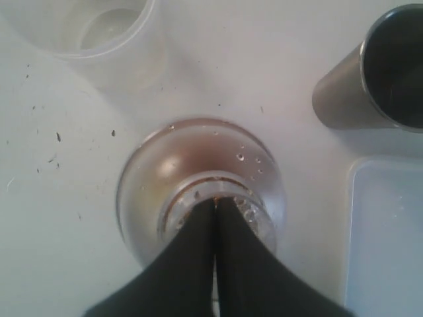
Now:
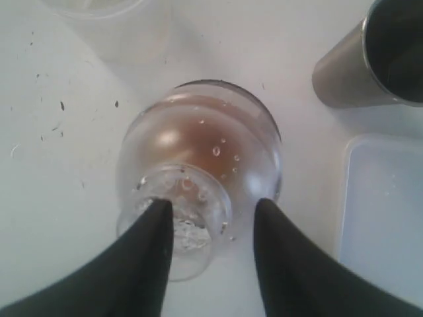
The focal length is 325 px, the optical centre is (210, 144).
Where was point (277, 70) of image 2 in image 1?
[276, 93]
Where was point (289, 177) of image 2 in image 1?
[292, 203]
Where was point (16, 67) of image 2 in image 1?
[11, 99]
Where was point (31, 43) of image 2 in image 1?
[27, 76]
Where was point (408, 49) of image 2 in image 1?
[409, 69]
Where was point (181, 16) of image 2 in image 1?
[176, 42]
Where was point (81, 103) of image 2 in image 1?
[77, 133]
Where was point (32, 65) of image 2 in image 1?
[28, 97]
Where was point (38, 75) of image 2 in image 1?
[33, 107]
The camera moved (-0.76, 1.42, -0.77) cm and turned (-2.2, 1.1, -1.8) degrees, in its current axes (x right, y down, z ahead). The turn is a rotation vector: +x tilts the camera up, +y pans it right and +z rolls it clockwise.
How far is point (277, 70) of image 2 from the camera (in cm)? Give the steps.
Match in image 1: (276, 93)
Lens distortion: small
Corrected for the turn = (276, 93) rotated by (2.2, -1.1, 1.8) degrees = (272, 82)
Shift in y = 82 - 70 = 12 px
Pixels from centre = 82 - 144 = -62 px
Depth = (focal length · move down - pixels from centre · move ahead) / shift = (325 · 1.42 - (-62) · (-0.77)) / 12 = (461.5 - 47.74) / 12 = 413.76 / 12 = 34.5 cm
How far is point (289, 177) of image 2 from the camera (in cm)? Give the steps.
Match in image 1: (292, 203)
Lens distortion: small
Corrected for the turn = (292, 203) rotated by (2.2, -1.1, 1.8) degrees = (283, 192)
Shift in y = 192 - 177 = 15 px
Pixels from centre = 192 - 144 = 48 px
Depth = (focal length · move down - pixels from centre · move ahead) / shift = (325 · 1.42 - 48 · (-0.77)) / 15 = (461.5 - (-36.96)) / 15 = 498.46 / 15 = 33.2 cm
